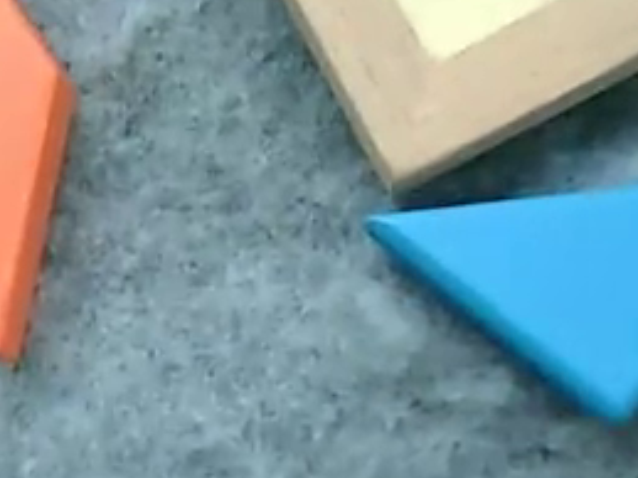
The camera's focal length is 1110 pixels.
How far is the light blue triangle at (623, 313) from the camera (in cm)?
11.3
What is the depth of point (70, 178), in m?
0.133
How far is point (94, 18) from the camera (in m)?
0.133
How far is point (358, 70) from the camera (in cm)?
12.2
